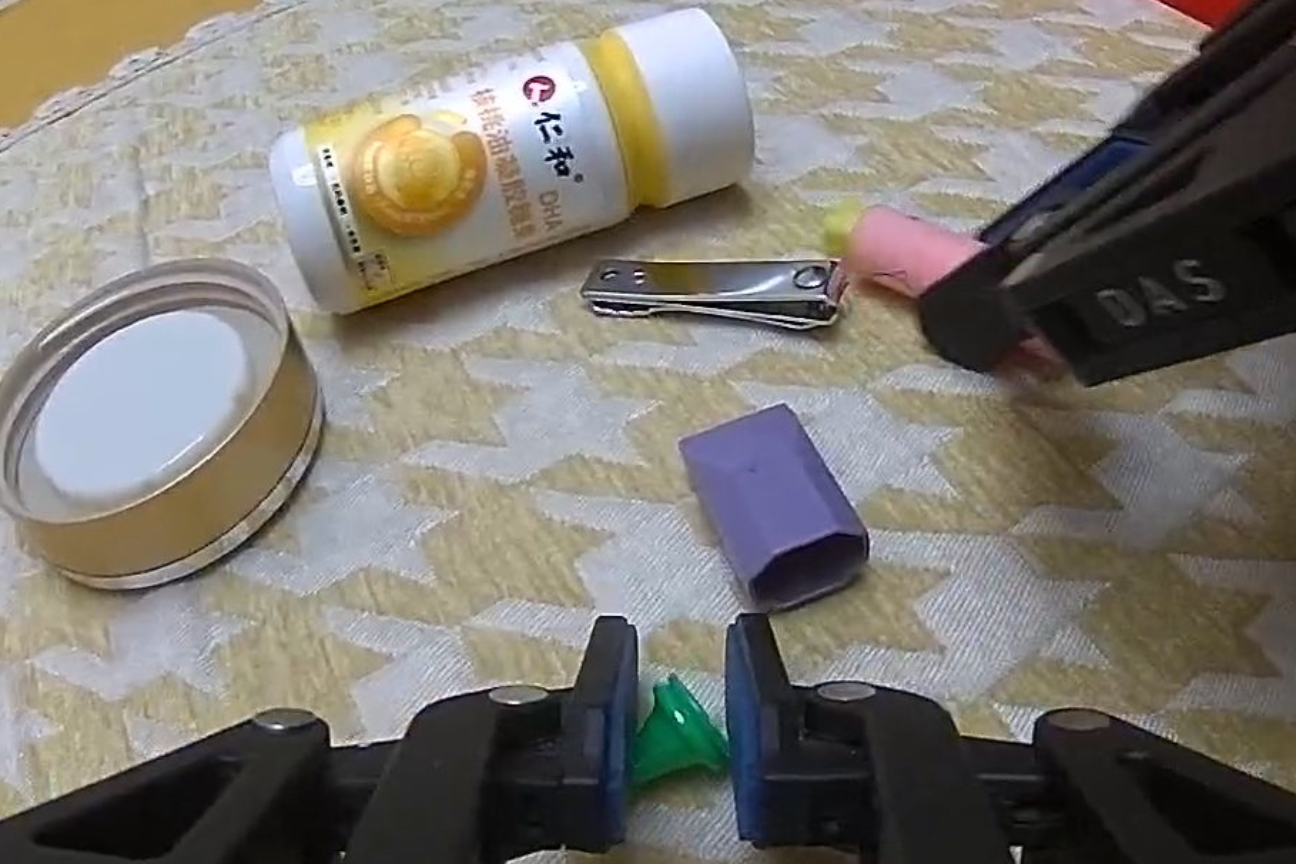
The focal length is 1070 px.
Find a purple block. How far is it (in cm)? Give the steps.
Pixel: (772, 505)
Edge pixels: (740, 417), (817, 599)
Span in the image = sqrt((817 - 740)^2 + (599 - 417)^2) = 198 px
True span ≈ 3.6 cm
Depth = focal length * true span / span in the image = 1070 * 3.6 / 198 = 19.5 cm
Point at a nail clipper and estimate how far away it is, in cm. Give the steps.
Pixel: (713, 292)
Edge pixels: (582, 295), (844, 295)
Span in the image = 844 - 582 = 262 px
True span ≈ 5.8 cm
Depth = focal length * true span / span in the image = 1070 * 5.8 / 262 = 23.7 cm
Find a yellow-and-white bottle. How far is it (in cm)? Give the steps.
Pixel: (509, 158)
Edge pixels: (285, 233), (743, 80)
Span in the image = sqrt((743 - 285)^2 + (233 - 80)^2) = 483 px
True span ≈ 10.6 cm
Depth = focal length * true span / span in the image = 1070 * 10.6 / 483 = 23.5 cm
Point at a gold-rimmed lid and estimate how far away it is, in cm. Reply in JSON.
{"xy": [154, 428], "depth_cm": 20.0}
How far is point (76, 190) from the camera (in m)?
0.309
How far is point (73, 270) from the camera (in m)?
0.281
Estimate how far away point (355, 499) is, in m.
0.208
